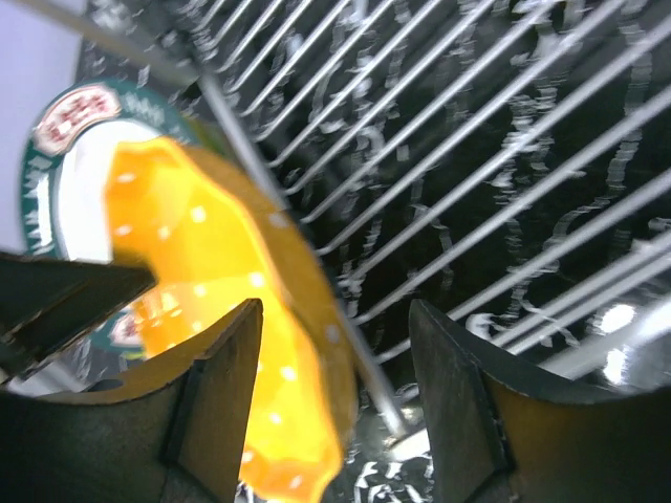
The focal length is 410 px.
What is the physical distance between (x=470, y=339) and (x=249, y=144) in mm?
204

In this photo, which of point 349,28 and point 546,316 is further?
point 349,28

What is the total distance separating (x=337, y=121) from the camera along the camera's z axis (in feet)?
0.982

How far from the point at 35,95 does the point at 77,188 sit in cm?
33.1

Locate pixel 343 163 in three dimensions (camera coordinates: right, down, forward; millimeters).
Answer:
(3, -66, 295)

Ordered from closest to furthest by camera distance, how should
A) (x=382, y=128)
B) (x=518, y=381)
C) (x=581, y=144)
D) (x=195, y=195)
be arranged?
(x=518, y=381) < (x=195, y=195) < (x=581, y=144) < (x=382, y=128)

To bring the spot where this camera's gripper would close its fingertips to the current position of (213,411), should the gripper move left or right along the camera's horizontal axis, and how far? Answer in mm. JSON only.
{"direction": "left", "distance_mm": 26}

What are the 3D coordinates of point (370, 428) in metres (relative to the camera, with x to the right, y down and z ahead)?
(0.021, 0.116, 0.275)

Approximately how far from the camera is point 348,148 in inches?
11.54

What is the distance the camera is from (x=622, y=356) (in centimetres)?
20.4

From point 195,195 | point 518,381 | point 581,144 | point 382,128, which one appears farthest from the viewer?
point 382,128

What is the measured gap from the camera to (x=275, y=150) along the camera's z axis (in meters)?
0.328

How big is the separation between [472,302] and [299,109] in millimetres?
194

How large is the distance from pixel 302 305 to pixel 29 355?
0.155 m

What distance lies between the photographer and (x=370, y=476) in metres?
0.273

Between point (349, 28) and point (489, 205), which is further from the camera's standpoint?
point (349, 28)

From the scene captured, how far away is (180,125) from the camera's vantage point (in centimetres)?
26.5

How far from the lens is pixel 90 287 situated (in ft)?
0.765

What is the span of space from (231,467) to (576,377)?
0.617 ft

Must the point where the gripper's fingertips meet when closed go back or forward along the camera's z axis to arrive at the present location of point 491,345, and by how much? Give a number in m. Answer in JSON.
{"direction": "back", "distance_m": 0.051}

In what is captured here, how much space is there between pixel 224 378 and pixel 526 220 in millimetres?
193

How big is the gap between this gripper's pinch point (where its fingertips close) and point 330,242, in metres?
0.152

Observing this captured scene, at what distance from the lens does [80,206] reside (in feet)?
1.089

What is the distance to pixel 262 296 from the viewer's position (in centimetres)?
19.7

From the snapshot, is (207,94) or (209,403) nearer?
(209,403)

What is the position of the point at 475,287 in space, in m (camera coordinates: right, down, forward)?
(0.081, 0.019, 0.244)

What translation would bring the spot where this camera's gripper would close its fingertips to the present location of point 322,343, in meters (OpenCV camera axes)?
(-0.005, 0.016, 0.018)
